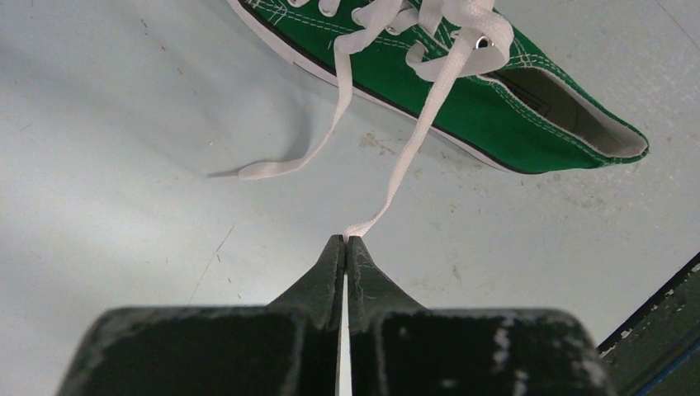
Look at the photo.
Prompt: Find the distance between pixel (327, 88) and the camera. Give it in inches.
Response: 8.9 in

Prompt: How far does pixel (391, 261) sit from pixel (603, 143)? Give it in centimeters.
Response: 15.3 cm

